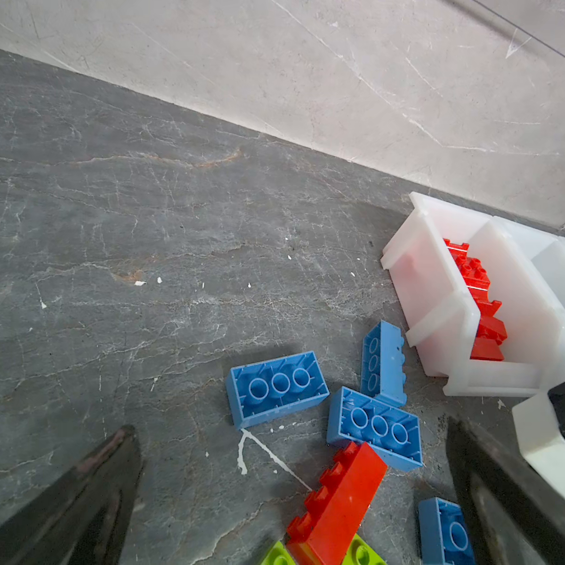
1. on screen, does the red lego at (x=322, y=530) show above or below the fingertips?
The red lego at (x=322, y=530) appears below the fingertips in the photo.
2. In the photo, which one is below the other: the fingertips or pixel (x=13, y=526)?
In the photo, pixel (x=13, y=526) is below the fingertips.
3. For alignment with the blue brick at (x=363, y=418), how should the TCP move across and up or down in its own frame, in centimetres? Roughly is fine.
The gripper should go 5 cm to the right and 10 cm down.
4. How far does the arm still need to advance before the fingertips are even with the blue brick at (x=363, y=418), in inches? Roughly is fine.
I'd say 4 in.
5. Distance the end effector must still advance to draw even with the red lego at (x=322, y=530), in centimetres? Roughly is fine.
3 cm or so.
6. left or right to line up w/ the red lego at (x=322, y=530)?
For the red lego at (x=322, y=530), it's right.
